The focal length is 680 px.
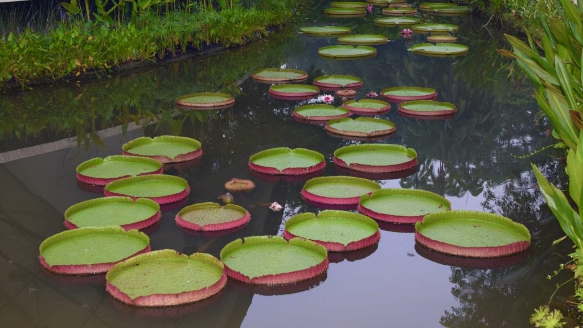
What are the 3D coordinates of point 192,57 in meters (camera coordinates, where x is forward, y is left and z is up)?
(8.34, 1.22, 1.31)

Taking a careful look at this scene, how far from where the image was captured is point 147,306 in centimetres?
291

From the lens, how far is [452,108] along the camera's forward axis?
6.05 m

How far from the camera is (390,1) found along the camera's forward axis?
14.2 metres

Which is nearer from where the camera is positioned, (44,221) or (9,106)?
(44,221)

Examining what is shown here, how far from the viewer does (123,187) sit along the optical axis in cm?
416

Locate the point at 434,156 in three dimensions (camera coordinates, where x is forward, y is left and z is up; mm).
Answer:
(5020, -1061, 53)

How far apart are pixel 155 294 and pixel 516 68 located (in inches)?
249

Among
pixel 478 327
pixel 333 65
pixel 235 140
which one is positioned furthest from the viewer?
pixel 333 65

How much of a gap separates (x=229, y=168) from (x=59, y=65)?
3.04 metres

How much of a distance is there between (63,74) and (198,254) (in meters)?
4.39

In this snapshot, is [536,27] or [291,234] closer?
[291,234]

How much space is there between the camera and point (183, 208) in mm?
3836

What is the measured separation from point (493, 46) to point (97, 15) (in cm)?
537

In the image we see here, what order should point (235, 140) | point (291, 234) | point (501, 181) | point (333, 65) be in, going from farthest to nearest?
point (333, 65), point (235, 140), point (501, 181), point (291, 234)

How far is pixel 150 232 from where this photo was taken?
3684 mm

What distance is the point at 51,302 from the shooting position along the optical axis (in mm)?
2996

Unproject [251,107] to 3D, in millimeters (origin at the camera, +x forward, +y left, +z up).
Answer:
(6316, 374, 528)

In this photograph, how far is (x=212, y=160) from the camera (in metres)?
4.86

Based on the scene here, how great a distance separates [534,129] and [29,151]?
406cm

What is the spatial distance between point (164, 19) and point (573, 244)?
6019mm

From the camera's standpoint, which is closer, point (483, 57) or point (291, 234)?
point (291, 234)

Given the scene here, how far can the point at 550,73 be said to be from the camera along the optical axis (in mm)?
3865
